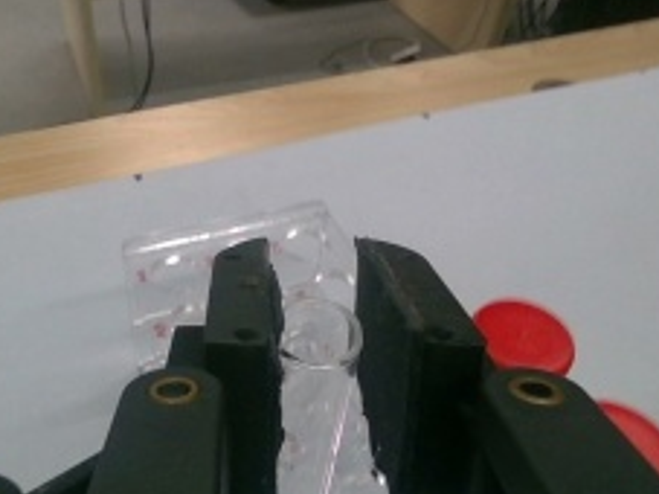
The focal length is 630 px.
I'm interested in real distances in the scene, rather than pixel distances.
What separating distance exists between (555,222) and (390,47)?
1.820m

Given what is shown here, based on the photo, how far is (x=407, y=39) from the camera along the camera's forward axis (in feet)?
7.044

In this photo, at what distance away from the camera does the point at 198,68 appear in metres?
1.867

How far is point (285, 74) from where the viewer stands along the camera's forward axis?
6.178 ft

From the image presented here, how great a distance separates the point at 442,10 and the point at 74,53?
1.155m

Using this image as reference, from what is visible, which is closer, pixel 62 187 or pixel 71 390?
pixel 71 390

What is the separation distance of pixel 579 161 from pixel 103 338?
312 millimetres

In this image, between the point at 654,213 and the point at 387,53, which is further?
the point at 387,53

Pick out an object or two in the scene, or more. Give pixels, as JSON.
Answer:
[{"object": "clear uncapped tube", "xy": [317, 344]}, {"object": "clear rack", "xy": [178, 274]}]

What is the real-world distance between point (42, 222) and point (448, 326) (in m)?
0.294

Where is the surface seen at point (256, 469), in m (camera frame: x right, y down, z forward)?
(-0.010, 0.029, 0.081)

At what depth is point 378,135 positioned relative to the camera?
0.419 meters

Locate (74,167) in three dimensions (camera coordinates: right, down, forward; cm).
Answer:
(-16.5, -5.2, 39.4)

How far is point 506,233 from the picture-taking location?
14.18 inches

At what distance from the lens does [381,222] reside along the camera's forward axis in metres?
0.355

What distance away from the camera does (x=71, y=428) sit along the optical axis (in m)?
0.237

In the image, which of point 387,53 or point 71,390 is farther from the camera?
point 387,53

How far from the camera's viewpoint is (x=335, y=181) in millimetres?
377
